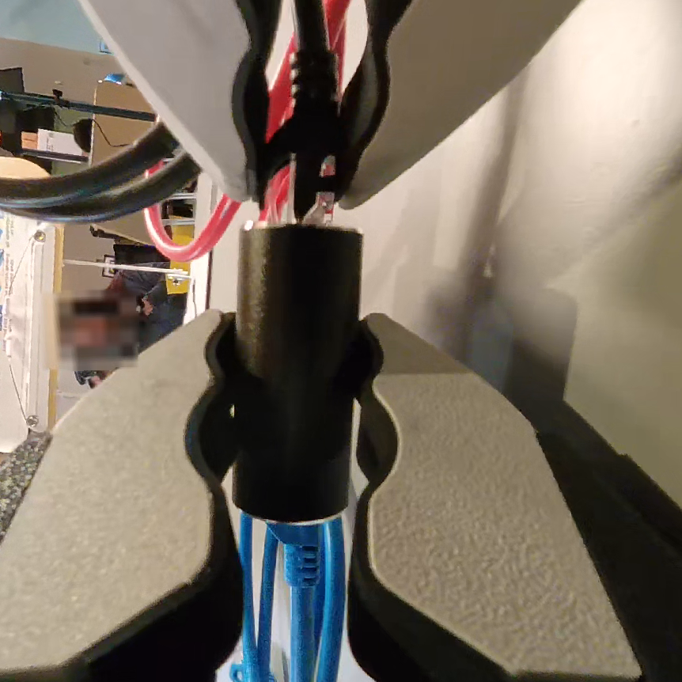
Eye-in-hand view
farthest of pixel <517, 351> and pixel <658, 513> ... pixel <517, 351>
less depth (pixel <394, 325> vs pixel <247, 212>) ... pixel <394, 325>
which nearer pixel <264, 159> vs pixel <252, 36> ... pixel <252, 36>
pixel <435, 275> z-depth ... 6.4 inches
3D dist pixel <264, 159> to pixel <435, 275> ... 2.6 inches
